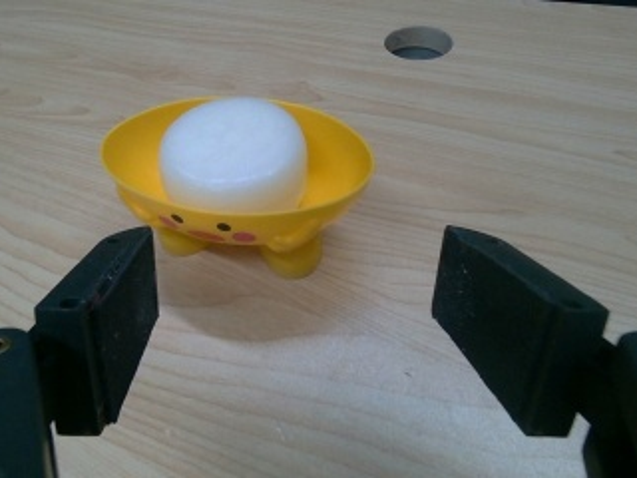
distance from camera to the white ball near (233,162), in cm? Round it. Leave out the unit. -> 18
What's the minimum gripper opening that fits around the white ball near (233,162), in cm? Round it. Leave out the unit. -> 6
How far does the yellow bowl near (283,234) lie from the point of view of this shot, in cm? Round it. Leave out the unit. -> 18
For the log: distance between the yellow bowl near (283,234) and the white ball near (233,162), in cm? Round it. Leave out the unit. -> 4
